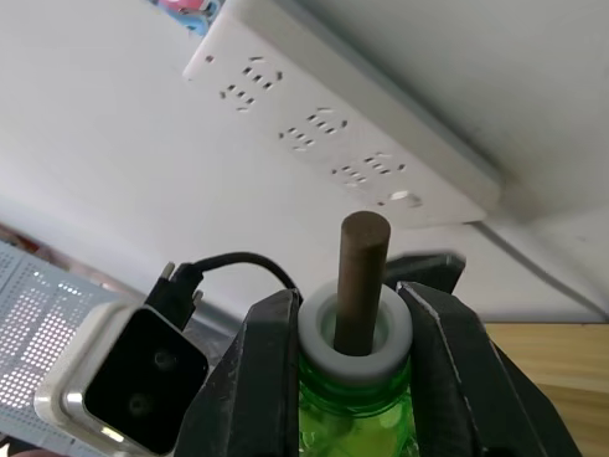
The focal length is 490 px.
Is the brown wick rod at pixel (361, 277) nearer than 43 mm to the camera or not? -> No.
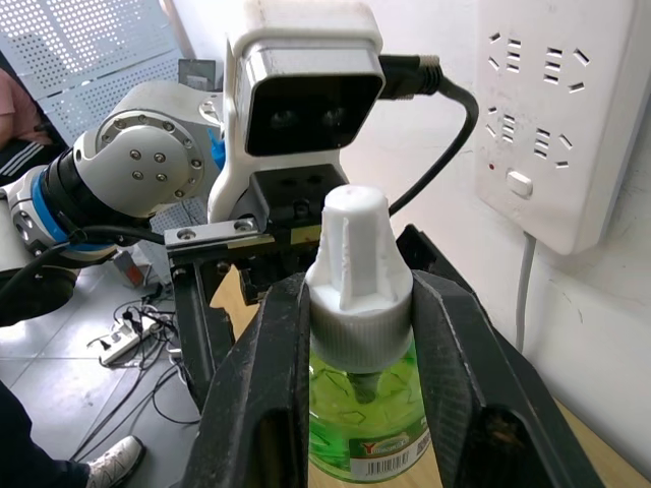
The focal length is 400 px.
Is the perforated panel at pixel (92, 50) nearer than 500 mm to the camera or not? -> No.
